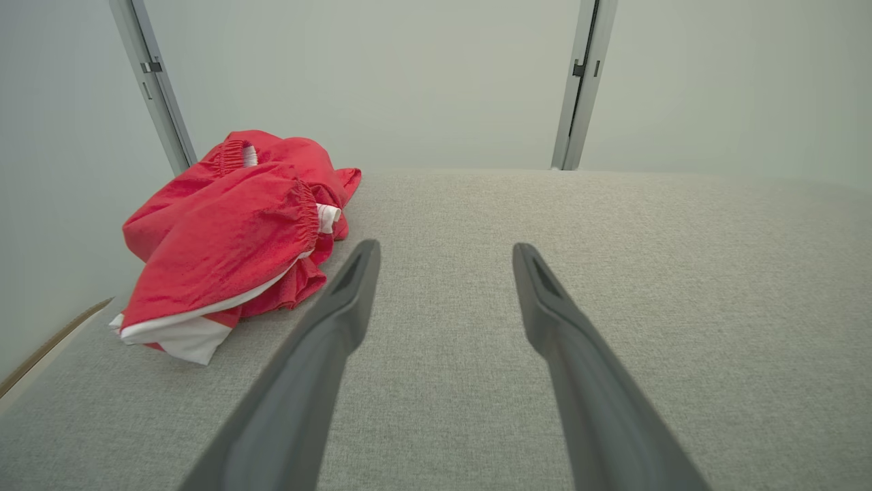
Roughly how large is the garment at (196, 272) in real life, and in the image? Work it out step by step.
Actual size ≈ 20.6 cm
Opposite edges: (119, 335), (331, 165)
Size in the image = sqrt((331 - 119)^2 + (335 - 165)^2) = 272 px
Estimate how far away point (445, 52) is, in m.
0.762
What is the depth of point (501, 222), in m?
0.374
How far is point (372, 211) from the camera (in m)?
0.398
